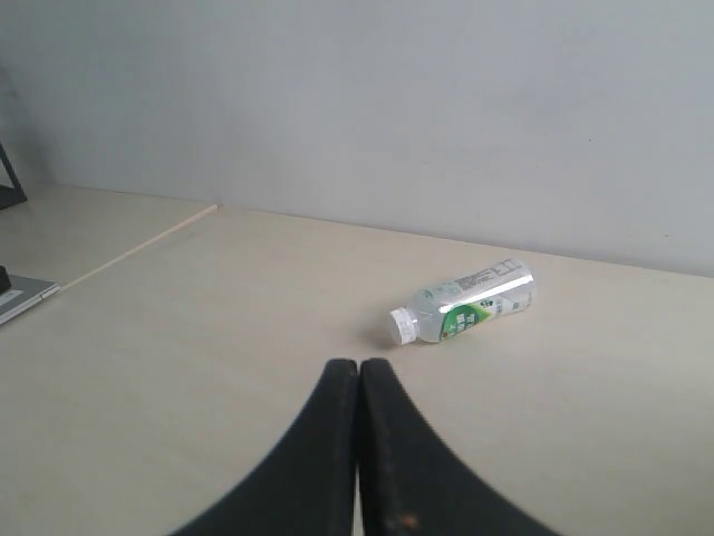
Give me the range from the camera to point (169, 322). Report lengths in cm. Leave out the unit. 78.3
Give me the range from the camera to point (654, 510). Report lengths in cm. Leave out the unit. 42.5
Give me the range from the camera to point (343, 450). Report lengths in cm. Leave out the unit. 8.2
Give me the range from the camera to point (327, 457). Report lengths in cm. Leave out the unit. 7.9
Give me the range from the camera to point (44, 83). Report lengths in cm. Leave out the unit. 130.8
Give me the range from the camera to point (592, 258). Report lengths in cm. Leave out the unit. 76.6
